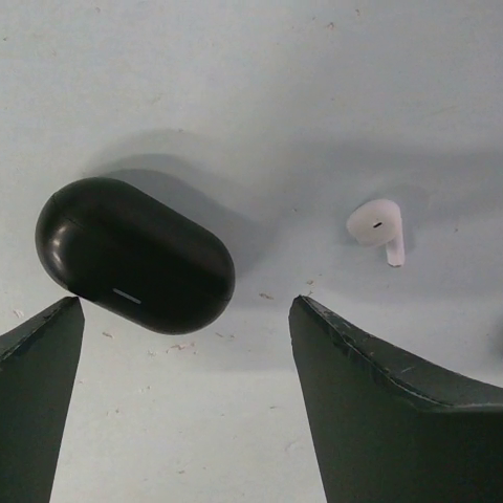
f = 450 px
Considering only width, is the black charging case at (126, 252) too wide to pass between fingers opened to 2 centimeters? Yes or no?
yes
Identify the direction, left or right, in which the black charging case at (126, 252) must move to be horizontally centred in the picture.
right
